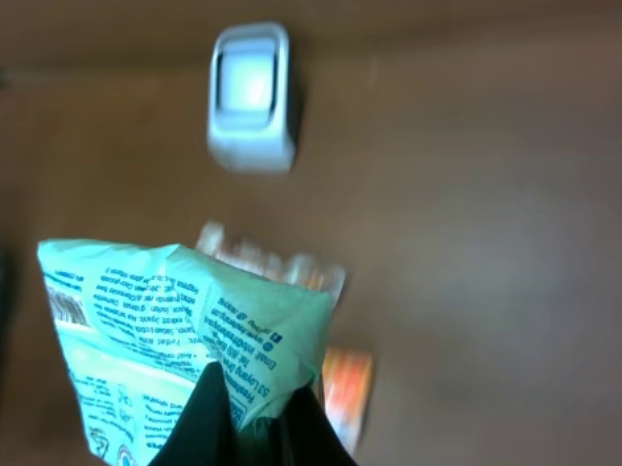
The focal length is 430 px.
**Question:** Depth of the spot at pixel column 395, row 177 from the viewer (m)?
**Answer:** 0.459 m

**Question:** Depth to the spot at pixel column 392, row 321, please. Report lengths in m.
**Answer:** 0.422 m

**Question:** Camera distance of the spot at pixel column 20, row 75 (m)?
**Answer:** 0.651 m

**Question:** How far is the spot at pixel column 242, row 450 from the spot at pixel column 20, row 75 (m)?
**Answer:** 0.797 m

